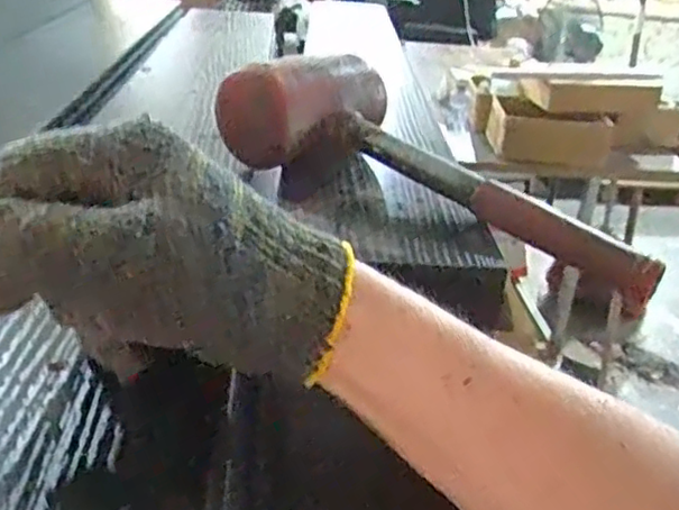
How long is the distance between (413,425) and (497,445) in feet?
0.100

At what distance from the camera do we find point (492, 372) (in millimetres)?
262

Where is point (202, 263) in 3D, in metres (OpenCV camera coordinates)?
(-0.042, 0.003, 0.230)

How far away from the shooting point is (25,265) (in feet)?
0.746

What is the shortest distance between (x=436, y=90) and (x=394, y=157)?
8.343 ft

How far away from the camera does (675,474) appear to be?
260mm

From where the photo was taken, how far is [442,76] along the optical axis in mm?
2870

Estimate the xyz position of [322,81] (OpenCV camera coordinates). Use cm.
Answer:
(-1.0, -10.8, 46.2)

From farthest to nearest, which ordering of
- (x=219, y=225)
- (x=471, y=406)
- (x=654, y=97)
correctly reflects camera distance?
(x=654, y=97) > (x=471, y=406) > (x=219, y=225)

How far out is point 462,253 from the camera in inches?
14.91

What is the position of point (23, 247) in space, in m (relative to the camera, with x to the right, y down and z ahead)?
(-0.095, -0.002, 0.228)

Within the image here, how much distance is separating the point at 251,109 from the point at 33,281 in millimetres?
247

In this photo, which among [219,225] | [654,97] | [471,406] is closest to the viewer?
[219,225]

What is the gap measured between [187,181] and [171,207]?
0.014 m

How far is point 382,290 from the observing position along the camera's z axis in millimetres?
263

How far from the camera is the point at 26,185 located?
0.244 m

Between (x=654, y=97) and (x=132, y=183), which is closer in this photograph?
(x=132, y=183)

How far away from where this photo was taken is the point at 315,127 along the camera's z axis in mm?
453

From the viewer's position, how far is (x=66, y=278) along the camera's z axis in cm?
22.6

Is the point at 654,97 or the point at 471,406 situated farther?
the point at 654,97

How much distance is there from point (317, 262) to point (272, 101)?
0.691 ft

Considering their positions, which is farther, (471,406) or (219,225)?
(471,406)

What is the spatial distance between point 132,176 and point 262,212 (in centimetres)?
4.3
